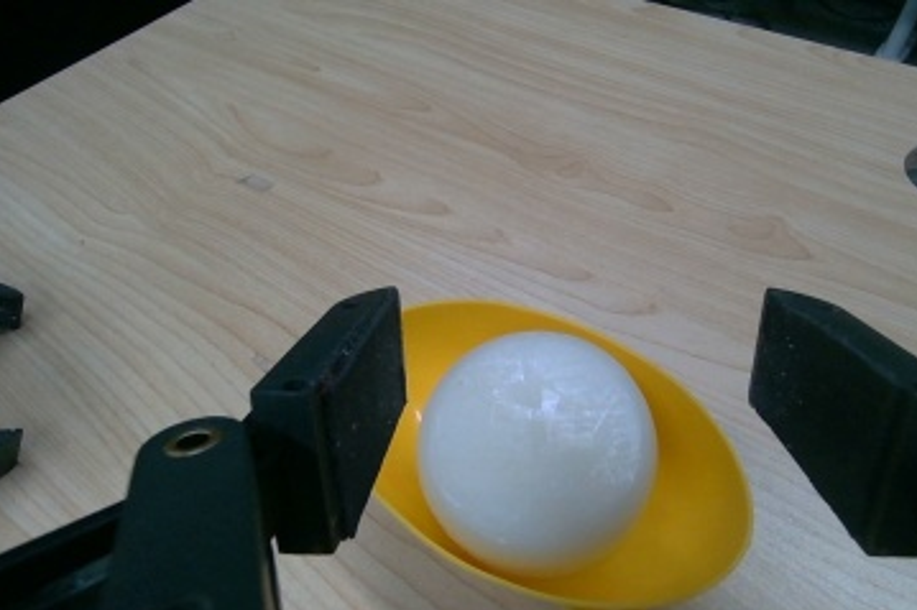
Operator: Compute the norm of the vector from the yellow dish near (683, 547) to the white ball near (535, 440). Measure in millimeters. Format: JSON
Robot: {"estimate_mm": 49}
